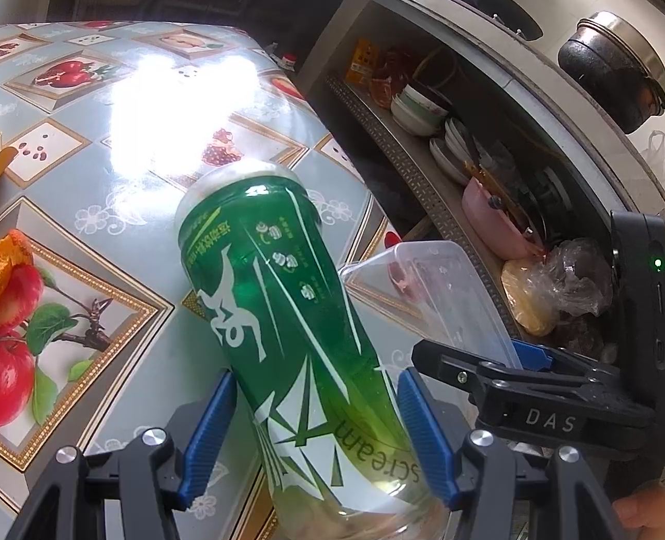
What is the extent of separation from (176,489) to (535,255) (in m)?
0.746

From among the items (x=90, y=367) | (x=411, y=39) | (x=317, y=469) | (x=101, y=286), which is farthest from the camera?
(x=411, y=39)

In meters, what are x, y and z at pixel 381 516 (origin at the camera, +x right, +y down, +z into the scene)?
(0.018, 0.081, 0.081)

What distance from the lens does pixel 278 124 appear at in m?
0.300

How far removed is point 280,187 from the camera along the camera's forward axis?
0.414ft

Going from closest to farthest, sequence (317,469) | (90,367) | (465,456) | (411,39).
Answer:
(465,456)
(317,469)
(90,367)
(411,39)

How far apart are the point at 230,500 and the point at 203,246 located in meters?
0.111

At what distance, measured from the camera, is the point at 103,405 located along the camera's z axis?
4.03 inches

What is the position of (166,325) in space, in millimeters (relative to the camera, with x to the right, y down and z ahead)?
(-82, 26, 140)

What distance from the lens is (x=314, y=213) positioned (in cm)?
13.6

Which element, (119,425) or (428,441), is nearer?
(428,441)

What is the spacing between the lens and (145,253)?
0.508ft

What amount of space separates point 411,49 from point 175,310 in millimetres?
1191

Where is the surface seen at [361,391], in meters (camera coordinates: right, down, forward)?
(0.010, 0.040, 0.100)

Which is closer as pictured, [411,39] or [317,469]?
[317,469]

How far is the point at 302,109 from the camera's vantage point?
1.136ft

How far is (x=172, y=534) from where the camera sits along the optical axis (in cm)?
4.0

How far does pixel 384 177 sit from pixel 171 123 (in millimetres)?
1092

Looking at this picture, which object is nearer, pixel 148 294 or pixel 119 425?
pixel 119 425

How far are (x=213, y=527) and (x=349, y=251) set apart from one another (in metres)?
0.198

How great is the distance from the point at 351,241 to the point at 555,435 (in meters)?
0.191

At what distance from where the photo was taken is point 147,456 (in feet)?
0.190

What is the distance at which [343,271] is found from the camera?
0.736 ft
